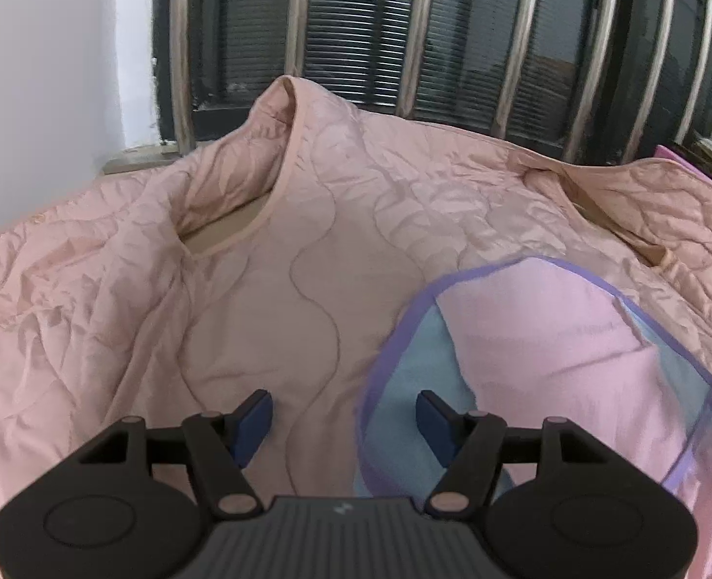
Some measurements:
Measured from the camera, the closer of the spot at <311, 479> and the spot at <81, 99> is the spot at <311, 479>.
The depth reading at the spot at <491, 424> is 9 centimeters.
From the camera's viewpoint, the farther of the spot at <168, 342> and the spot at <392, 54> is the spot at <392, 54>.
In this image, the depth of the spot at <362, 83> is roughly 42 centimeters.
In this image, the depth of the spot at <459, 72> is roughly 45 centimeters.
